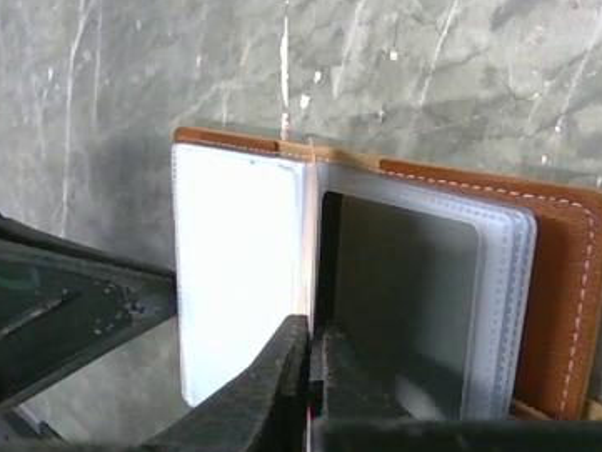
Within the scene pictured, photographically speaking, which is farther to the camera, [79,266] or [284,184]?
[79,266]

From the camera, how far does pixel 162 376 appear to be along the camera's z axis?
0.280 m

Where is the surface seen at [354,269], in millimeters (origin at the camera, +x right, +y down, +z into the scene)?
(14, 11, 169)

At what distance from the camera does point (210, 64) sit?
22.5 cm

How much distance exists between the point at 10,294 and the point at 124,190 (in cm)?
7.6

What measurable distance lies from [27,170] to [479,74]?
0.310 metres

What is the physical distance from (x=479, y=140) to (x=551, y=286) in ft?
0.118

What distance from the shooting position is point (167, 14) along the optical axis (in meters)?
0.244

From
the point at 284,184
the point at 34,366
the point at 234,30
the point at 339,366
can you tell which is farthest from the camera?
the point at 34,366

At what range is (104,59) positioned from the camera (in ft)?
0.949

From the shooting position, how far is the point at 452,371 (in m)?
0.145

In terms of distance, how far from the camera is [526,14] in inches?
5.22

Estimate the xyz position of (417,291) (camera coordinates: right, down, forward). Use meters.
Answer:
(0.027, 0.015, 0.151)

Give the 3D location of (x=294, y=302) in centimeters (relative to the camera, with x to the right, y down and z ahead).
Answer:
(-0.2, 2.2, 18.5)

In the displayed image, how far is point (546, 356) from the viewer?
0.132 metres

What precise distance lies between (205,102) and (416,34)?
0.096m

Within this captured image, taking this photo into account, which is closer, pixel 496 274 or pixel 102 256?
pixel 496 274

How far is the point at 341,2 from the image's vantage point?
17.4 centimetres

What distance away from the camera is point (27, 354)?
0.233 metres

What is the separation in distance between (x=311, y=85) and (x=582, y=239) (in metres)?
0.092

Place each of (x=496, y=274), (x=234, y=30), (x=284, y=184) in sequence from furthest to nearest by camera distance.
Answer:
(x=234, y=30) > (x=284, y=184) > (x=496, y=274)

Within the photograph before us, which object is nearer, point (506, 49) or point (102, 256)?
point (506, 49)

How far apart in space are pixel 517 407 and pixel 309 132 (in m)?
0.094
